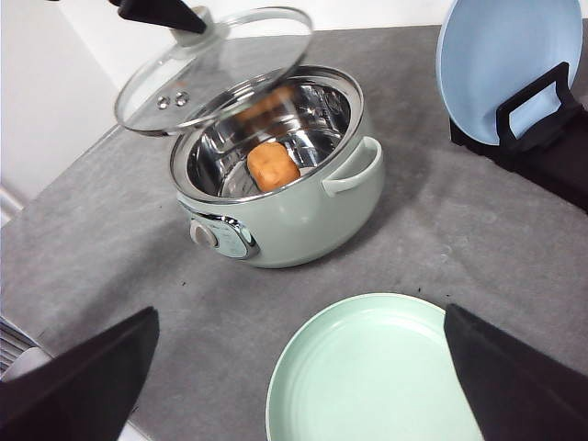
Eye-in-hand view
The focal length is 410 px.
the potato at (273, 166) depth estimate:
488 millimeters
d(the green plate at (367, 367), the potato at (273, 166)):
243 millimeters
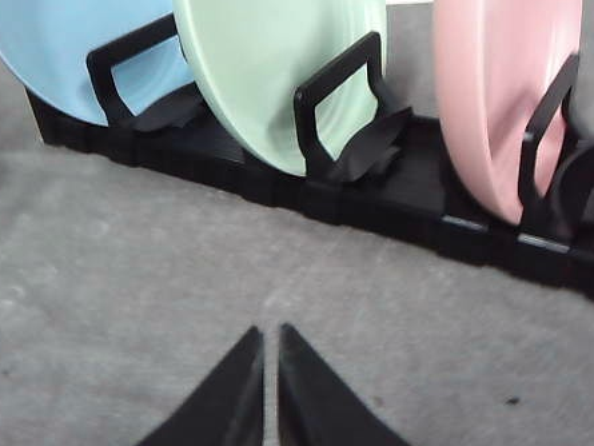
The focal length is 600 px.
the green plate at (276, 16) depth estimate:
371 millimeters
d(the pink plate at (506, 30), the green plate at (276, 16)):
134 millimeters
